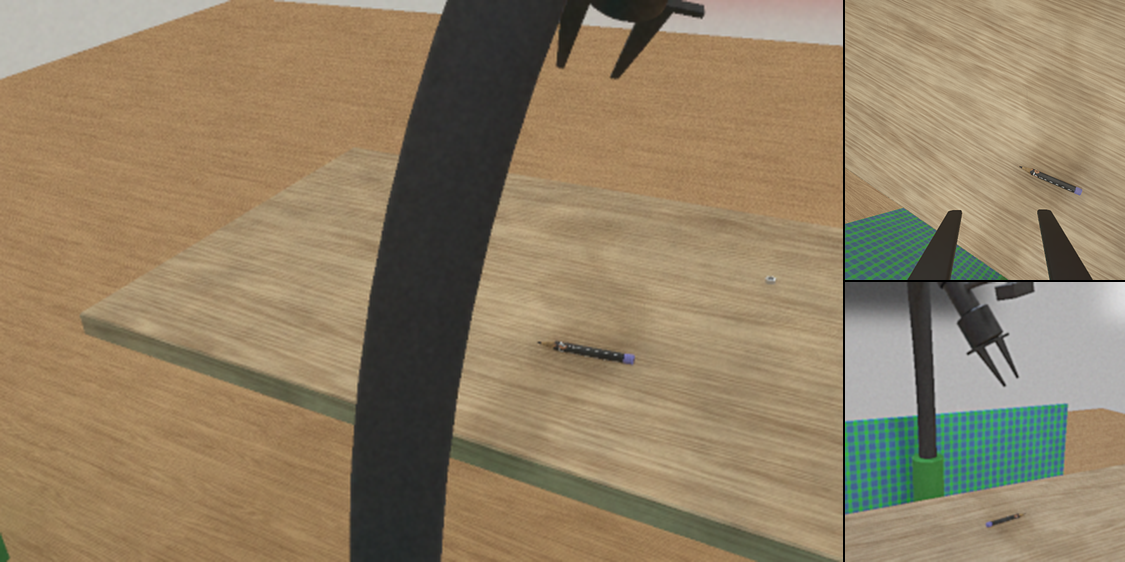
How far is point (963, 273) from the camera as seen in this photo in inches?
41.03

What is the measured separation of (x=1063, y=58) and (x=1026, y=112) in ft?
0.323

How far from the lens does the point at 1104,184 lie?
0.388m

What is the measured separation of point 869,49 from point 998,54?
242 millimetres

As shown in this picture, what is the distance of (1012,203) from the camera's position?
425 millimetres

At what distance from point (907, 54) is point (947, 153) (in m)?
0.188

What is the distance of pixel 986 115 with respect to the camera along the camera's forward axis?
1.469 feet

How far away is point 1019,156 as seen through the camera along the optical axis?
427 millimetres

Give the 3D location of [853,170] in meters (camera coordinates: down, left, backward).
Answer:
(0.054, 0.231, -0.514)

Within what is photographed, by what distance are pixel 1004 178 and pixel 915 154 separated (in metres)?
0.157

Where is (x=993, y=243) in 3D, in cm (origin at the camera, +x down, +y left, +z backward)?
(15.7, -1.3, -42.9)

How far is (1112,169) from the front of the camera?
386 mm

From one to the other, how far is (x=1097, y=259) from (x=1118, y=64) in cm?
27.7

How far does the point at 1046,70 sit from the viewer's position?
0.424 meters

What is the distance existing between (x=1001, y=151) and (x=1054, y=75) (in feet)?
0.463

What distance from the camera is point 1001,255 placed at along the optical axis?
0.424m

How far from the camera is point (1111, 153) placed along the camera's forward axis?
388 millimetres

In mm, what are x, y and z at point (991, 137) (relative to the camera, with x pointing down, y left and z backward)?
(-3, -9, -443)
